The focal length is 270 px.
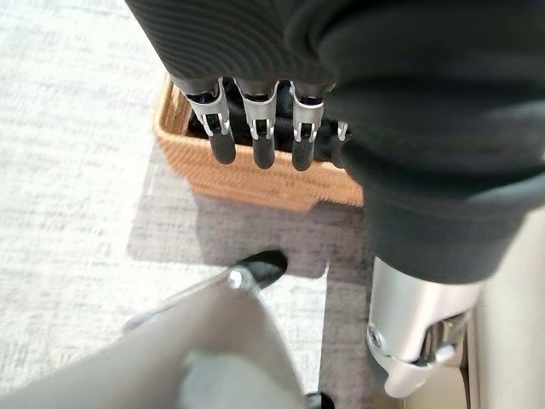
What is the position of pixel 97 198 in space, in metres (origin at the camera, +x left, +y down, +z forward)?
(0.363, -0.044, 0.539)

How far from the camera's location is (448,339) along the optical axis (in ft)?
0.246

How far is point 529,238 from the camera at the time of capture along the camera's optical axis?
34.8 centimetres

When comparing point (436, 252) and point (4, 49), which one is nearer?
point (436, 252)

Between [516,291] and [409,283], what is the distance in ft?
1.241

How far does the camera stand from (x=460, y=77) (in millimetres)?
48

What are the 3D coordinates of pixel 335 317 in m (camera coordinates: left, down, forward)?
(-0.125, 0.211, 0.580)

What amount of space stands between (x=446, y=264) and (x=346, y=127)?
0.150m

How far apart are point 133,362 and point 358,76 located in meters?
0.160

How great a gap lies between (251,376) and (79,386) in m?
0.087

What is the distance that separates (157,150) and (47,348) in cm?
41.9

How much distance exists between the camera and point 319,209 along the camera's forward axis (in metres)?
0.643

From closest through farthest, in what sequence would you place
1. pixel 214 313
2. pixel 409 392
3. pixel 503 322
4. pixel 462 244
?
pixel 462 244
pixel 409 392
pixel 214 313
pixel 503 322

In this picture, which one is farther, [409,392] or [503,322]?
[503,322]

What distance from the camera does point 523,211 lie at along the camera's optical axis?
0.054m

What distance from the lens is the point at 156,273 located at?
0.521 m

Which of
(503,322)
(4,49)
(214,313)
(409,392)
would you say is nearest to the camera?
(409,392)

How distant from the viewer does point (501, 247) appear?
0.201 feet

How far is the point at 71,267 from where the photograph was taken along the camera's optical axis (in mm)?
497

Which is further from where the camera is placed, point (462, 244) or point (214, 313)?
point (214, 313)

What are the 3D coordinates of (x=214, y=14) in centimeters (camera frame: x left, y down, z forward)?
(1.5, -4.8, 6.3)

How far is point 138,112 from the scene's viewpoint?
0.611 metres

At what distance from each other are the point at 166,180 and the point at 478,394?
0.624 meters
